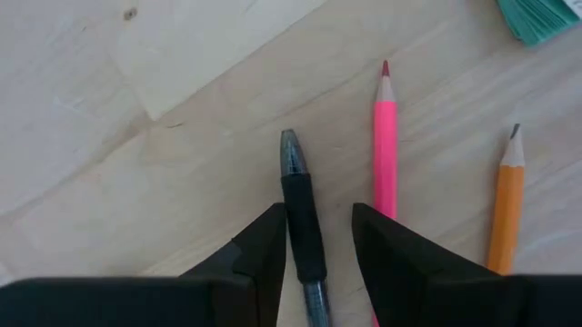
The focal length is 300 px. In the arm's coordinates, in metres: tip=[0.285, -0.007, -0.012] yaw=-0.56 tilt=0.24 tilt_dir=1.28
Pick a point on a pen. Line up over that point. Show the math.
Pen: at (303, 218)
Where the gripper would land: (320, 217)
Gap right in the picture ≈ -0.006 m
Gap up in the picture ≈ 0.002 m
Picture right, in the arm's axes = (cos(yaw), sin(yaw)) = (cos(-0.56), sin(-0.56)) = (0.847, -0.531)
Picture up, in the arm's axes = (-sin(yaw), cos(yaw)) = (0.531, 0.847)
Move = gap right * picture right + gap up * picture up = -0.006 * (0.847, -0.531) + 0.002 * (0.531, 0.847) = (-0.004, 0.005) m
Target = tip + move = (0.285, -0.007) + (-0.004, 0.005) = (0.281, -0.002) m
Length of the move = sqrt((-0.004)^2 + 0.005^2) = 0.006 m
Lined up before the move (within 0.02 m)? 0.006 < 0.02, so yes
